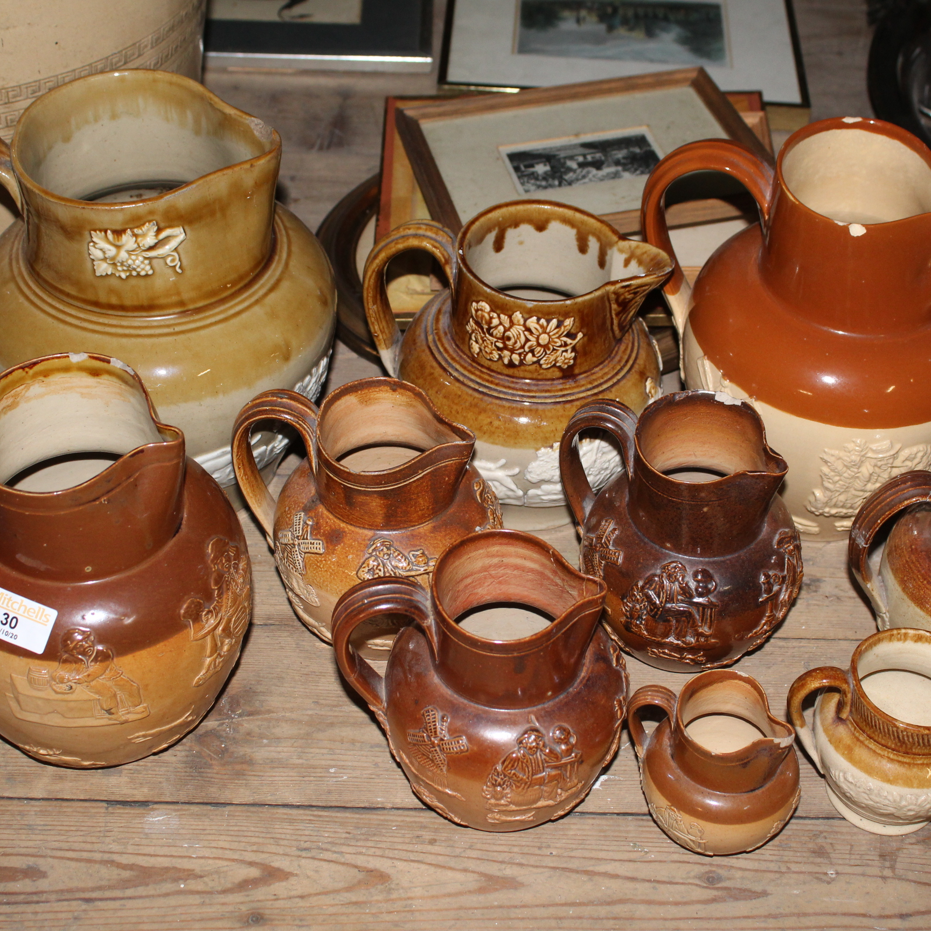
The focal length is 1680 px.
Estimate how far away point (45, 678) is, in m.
0.777
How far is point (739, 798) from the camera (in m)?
0.802
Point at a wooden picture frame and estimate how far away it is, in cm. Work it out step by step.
Position in the image: (565, 116)
Endpoints: (409, 158), (736, 110)
Span in the image = √((736 − 409)² + (158 − 110)²) = 331 px
Physical span ≈ 22.7 cm
Distance from the camera = focal length × physical span / span in the image = 1680 × 22.7 / 331 = 115.2 cm
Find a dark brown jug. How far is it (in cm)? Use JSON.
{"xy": [71, 560], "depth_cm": 76.7}
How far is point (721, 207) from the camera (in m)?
1.123
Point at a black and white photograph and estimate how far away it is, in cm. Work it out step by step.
Position in the image: (581, 159)
Endpoints: (507, 168), (659, 151)
Span in the image = √((659 − 507)² + (168 − 151)²) = 153 px
Physical span ≈ 10.3 cm
Distance from the camera = focal length × physical span / span in the image = 1680 × 10.3 / 153 = 113.1 cm
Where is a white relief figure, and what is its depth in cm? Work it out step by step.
Position in the image: (134, 249)
Endpoints: (89, 256), (186, 237)
Span in the image = √((186 − 89)² + (256 − 237)²) = 99 px
Physical span ≈ 4.9 cm
Distance from the camera = focal length × physical span / span in the image = 1680 × 4.9 / 99 = 83.2 cm
